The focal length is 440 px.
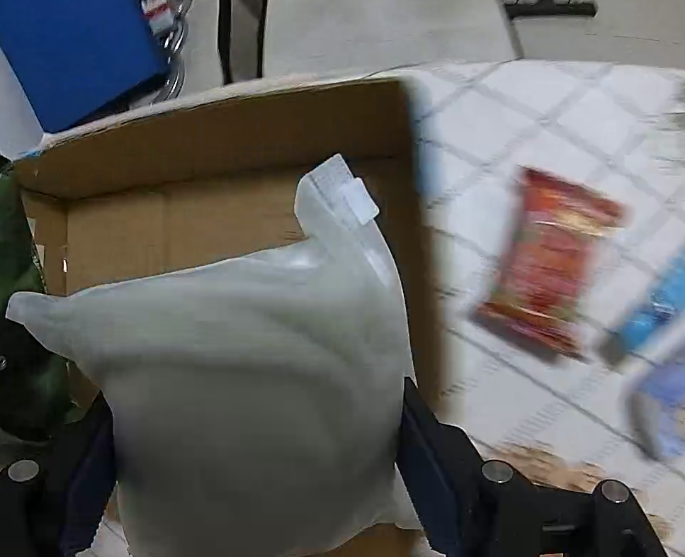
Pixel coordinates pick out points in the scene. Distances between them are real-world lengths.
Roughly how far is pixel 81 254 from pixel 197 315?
313 millimetres

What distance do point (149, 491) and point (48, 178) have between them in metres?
0.297

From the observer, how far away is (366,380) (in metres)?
0.106

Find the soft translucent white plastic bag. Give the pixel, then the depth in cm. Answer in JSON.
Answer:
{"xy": [248, 376], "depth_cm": 9.7}

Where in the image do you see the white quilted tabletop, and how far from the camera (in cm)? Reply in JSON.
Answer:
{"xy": [509, 128], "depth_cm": 28.8}

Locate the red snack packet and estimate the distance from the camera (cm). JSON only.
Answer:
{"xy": [545, 263], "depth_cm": 25.4}

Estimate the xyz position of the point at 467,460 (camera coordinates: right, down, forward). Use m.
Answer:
(0.028, 0.038, 0.084)

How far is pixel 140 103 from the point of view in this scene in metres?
0.687

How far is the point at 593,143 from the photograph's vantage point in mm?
276

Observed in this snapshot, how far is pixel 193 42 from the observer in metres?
0.679

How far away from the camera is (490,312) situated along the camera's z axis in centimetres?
27.1

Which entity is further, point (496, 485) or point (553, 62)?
point (553, 62)

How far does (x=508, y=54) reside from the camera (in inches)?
22.59

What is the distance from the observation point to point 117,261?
1.083ft

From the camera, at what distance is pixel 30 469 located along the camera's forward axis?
0.205 feet

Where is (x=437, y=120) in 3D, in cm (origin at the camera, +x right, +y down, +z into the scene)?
(7.2, -11.2, 29.7)

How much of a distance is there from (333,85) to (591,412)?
273mm

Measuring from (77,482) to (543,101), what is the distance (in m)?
0.343

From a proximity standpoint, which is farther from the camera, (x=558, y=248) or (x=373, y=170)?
(x=373, y=170)

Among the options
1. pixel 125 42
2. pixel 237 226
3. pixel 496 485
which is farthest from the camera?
pixel 125 42
